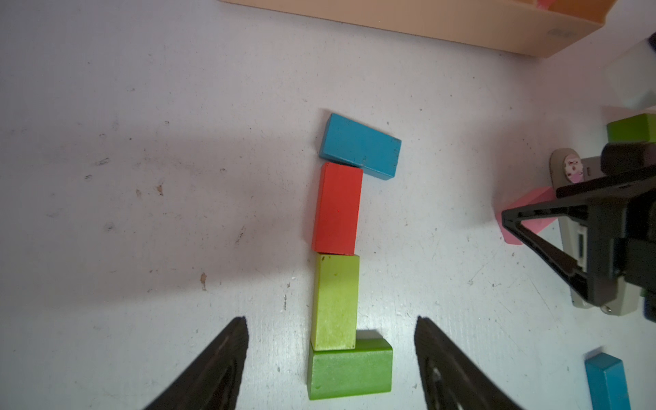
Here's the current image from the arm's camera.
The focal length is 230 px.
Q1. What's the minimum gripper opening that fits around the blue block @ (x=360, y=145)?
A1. Approximately 3.0 centimeters.

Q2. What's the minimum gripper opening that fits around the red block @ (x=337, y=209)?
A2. Approximately 3.1 centimeters.

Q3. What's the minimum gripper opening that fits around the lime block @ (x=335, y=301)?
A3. Approximately 3.1 centimeters.

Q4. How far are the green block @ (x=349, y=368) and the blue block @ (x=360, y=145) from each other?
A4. Just about 14.6 centimeters.

